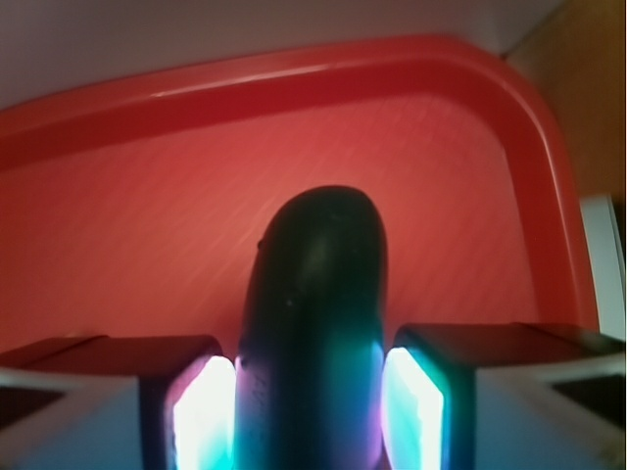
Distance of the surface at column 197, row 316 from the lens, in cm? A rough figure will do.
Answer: 12 cm
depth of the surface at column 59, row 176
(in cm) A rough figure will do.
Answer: 12 cm
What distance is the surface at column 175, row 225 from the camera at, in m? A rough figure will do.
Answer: 0.12 m
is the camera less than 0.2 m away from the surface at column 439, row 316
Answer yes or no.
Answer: yes
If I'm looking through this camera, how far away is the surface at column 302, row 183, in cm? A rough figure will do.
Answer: 13 cm
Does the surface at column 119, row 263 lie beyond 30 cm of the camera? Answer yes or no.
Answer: no
